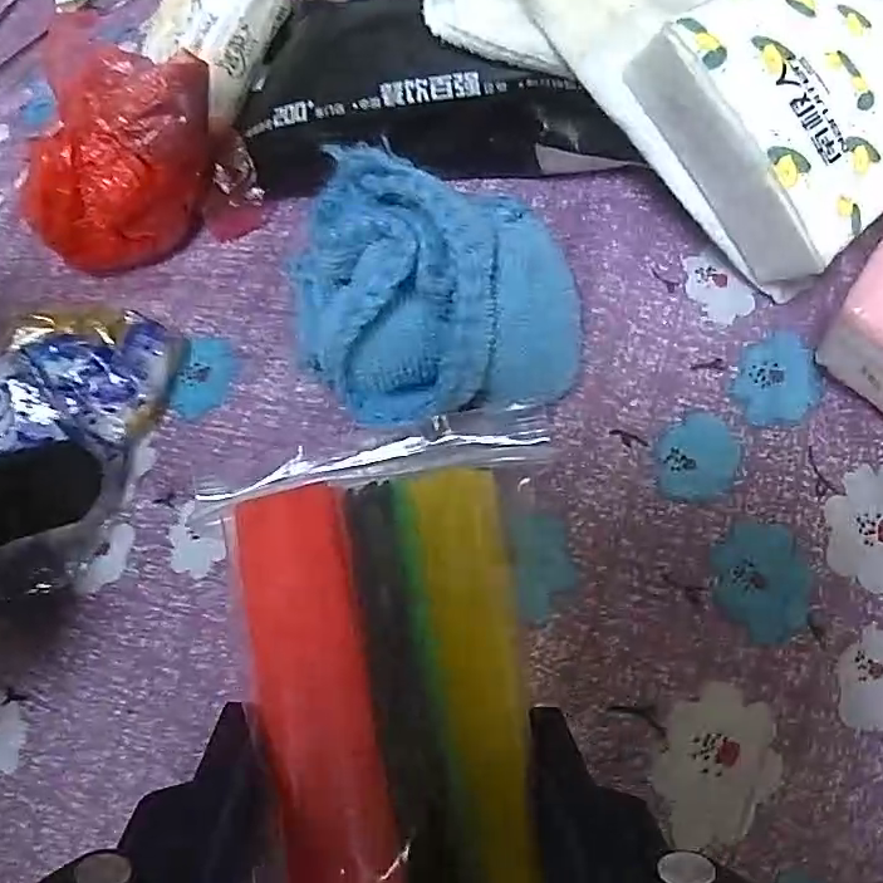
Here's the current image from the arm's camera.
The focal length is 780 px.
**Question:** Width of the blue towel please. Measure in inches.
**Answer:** 2.1 inches

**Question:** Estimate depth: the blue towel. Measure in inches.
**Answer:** 5.1 inches

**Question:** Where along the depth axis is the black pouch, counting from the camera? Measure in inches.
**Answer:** 6.5 inches

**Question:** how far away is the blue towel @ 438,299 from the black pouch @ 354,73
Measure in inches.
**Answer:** 3.2 inches

